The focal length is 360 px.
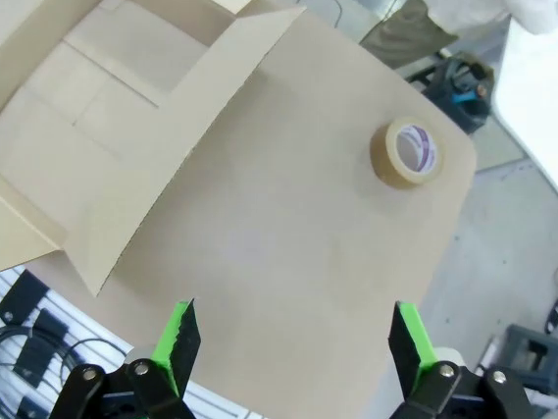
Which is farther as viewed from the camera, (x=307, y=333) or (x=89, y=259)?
(x=307, y=333)

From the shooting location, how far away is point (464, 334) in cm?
156.4

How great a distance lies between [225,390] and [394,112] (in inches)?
20.29

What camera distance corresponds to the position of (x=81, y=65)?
1.484 feet

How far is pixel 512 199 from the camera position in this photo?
5.743ft

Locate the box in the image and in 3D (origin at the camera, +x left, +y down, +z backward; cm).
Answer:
(90, 94), at (27.5, -16.8, -45.2)

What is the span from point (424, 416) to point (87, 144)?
50.0 cm

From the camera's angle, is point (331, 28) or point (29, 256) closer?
point (29, 256)

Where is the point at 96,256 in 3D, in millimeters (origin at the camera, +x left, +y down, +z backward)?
(156, 40, -276)

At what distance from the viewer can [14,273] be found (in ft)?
1.701

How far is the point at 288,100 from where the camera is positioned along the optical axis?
527 millimetres

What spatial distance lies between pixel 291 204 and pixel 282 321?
6.56 inches

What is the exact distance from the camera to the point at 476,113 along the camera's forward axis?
1252 millimetres

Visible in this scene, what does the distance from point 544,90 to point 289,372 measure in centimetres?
94.5

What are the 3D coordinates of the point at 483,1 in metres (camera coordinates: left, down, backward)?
(-0.520, -0.527, -0.687)

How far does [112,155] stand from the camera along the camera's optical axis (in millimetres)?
453

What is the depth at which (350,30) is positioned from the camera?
5.331 ft

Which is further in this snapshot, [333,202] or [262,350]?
[333,202]
